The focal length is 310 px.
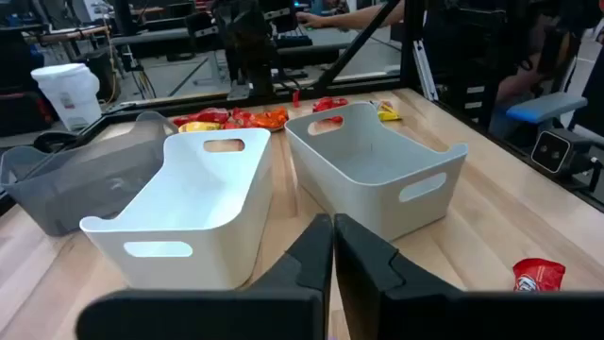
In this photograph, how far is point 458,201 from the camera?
1.167 feet

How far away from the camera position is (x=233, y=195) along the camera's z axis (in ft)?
1.325

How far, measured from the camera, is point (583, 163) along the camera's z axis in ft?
1.172

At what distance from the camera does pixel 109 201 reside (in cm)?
38.5

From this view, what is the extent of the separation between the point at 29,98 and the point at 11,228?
3.811m

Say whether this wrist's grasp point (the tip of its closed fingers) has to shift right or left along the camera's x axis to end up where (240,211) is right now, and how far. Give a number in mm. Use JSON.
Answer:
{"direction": "left", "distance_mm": 62}

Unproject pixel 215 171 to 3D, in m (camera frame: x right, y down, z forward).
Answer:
(-0.123, -0.002, 0.423)

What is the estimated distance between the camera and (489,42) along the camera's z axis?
2.416 ft

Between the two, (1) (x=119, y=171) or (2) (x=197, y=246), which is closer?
(2) (x=197, y=246)

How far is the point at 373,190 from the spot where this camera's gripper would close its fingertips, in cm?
15.9

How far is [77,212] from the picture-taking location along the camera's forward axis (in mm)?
366

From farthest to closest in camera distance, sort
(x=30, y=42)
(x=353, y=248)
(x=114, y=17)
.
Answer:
(x=30, y=42), (x=114, y=17), (x=353, y=248)

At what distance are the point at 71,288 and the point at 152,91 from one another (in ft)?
3.505

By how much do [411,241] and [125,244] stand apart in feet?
0.859

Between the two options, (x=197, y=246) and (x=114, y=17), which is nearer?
(x=197, y=246)

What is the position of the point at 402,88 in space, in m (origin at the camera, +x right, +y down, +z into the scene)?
(0.244, -0.211, 0.760)

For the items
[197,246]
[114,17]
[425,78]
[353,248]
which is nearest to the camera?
[353,248]

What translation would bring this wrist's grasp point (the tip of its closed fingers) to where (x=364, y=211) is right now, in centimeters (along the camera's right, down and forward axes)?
(4.5, 1.6, 17.0)

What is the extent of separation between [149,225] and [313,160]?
0.639 ft

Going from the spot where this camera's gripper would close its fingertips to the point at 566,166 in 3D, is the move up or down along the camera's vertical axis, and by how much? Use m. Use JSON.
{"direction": "up", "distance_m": 0.026}

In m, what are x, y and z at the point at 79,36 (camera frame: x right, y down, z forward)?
(-3.014, -1.827, 4.052)

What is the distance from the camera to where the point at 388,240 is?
12.20 inches

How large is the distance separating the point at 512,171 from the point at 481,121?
478 mm

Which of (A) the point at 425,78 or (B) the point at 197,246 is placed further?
(A) the point at 425,78

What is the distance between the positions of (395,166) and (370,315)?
1.217ft

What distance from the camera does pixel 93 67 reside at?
3629 mm

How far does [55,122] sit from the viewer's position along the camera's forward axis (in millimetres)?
3390
